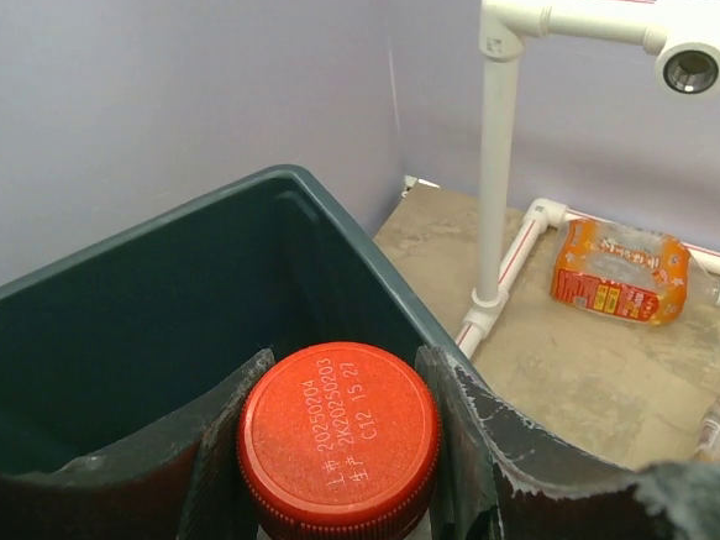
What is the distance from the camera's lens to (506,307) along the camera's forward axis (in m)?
0.652

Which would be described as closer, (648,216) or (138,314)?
(138,314)

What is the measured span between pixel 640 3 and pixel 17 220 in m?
0.436

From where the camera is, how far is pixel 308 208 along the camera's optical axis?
0.334m

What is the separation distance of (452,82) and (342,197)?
205 millimetres

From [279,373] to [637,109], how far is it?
0.587 metres

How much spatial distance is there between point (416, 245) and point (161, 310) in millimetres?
433

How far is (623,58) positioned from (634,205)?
7.58 inches

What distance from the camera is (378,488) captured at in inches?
3.58

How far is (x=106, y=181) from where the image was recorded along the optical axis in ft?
1.414

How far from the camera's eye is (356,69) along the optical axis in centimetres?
64.4

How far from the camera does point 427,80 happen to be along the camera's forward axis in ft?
2.259

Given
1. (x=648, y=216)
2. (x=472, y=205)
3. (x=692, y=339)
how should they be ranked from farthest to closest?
1. (x=472, y=205)
2. (x=648, y=216)
3. (x=692, y=339)

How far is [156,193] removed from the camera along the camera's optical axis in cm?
47.3

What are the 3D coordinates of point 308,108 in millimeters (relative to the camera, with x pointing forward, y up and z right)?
(595, 180, -57)

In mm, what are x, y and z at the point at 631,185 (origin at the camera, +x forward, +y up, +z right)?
(633, 103, 332)

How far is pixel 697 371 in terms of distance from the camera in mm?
558

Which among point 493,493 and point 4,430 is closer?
point 493,493

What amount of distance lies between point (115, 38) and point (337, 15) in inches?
10.44

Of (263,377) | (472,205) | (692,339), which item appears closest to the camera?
(263,377)

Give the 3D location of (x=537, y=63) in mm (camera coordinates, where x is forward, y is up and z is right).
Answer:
(589, 233, 201)

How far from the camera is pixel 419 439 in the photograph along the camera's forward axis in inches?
3.80

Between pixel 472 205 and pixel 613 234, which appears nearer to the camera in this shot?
pixel 613 234
